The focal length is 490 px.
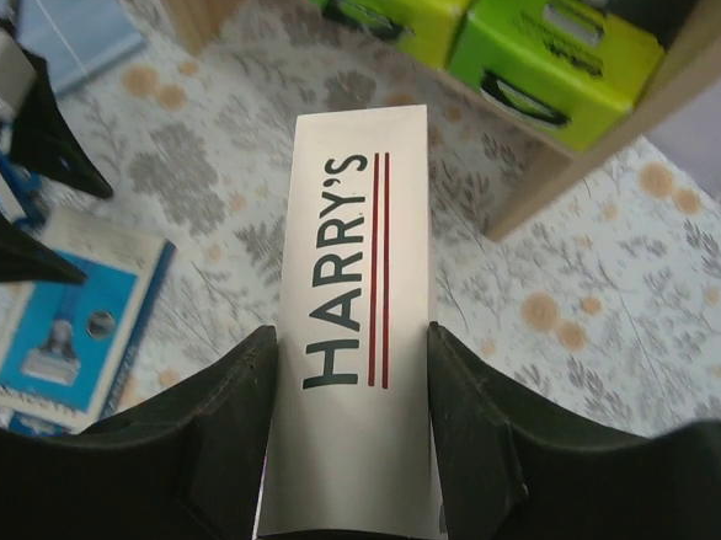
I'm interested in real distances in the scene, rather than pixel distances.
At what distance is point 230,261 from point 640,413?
44.5cm

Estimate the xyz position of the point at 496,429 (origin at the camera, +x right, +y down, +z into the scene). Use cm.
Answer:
(2.0, 2.4, 7.2)

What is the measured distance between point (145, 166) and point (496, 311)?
1.306 feet

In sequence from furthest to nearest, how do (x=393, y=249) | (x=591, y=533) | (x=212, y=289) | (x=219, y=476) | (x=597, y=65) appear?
(x=212, y=289)
(x=597, y=65)
(x=393, y=249)
(x=219, y=476)
(x=591, y=533)

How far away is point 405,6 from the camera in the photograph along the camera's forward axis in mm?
264

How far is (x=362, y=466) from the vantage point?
12.9cm

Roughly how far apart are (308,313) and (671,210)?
20.52 inches

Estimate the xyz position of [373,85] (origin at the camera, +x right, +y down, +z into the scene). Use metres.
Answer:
(0.014, -0.205, 0.537)

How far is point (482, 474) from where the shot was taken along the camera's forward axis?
7.9 centimetres

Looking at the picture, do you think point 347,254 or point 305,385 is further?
point 347,254

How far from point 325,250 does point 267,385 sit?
5.8 cm

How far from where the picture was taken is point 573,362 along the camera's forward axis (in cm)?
49.2

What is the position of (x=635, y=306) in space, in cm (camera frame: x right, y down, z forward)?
(28.8, 3.9, 50.5)

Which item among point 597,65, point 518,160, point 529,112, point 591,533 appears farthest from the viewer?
point 518,160

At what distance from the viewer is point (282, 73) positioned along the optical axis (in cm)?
53.5

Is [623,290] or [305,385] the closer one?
[305,385]

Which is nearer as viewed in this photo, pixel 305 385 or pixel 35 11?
pixel 305 385

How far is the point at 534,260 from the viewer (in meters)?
0.510

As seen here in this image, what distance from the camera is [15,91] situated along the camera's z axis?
0.263 meters

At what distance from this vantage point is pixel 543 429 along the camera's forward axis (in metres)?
0.071

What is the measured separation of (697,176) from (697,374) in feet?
0.708

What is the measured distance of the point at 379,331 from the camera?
0.147m

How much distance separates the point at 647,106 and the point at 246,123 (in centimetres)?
39.6
